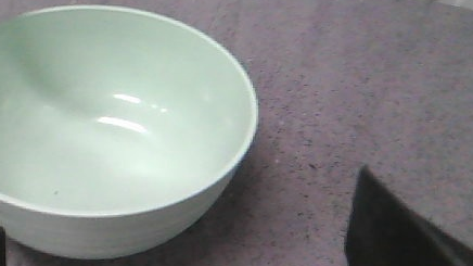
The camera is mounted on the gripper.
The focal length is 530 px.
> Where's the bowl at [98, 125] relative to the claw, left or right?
left
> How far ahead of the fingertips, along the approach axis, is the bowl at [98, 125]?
27.8cm
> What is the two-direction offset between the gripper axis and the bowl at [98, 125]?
left 5.4cm, then down 10.2cm
